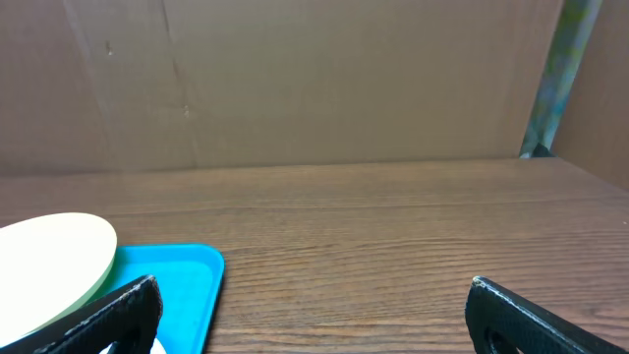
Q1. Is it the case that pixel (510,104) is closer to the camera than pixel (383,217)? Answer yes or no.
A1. no

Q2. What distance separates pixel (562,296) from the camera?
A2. I'd say 31.4 centimetres.

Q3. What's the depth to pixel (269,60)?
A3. 53.5 centimetres.

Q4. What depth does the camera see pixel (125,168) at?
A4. Roughly 61.7 centimetres from the viewpoint.

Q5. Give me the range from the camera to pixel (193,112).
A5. Looks like 57.1 centimetres.

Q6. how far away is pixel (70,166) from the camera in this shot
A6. 61.1 centimetres or so.

